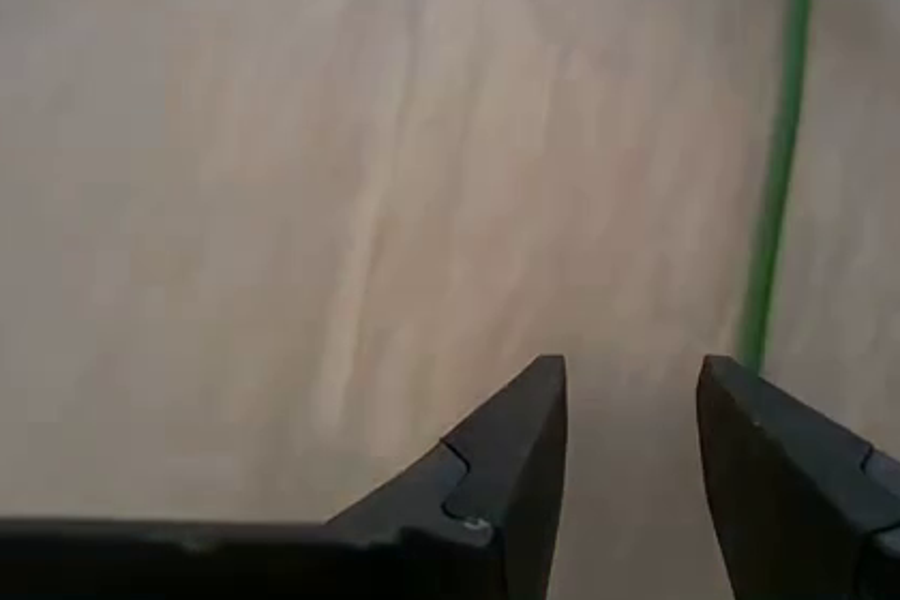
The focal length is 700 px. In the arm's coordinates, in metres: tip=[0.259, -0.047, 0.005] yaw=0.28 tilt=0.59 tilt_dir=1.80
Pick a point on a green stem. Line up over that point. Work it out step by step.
Green stem: at (778, 153)
Spot straight below the gripper: (604, 392)
Offset right in the image: about 0.035 m
Offset up in the image: about 0.045 m
Image right, in the arm's axes = (cos(yaw), sin(yaw)) = (cos(0.28), sin(0.28)) = (0.961, 0.276)
Image up, in the arm's axes = (-sin(yaw), cos(yaw)) = (-0.276, 0.961)
Move = offset right * image right + offset up * image up = 0.035 * (0.961, 0.276) + 0.045 * (-0.276, 0.961) = (0.021, 0.053) m
New position = tip + move = (0.259, -0.047) + (0.021, 0.053) = (0.280, 0.006) m
Length of the move = sqrt(0.021^2 + 0.053^2) = 0.057 m
Lined up before the move (within 0.02 m)? 0.057 >= 0.02, so no
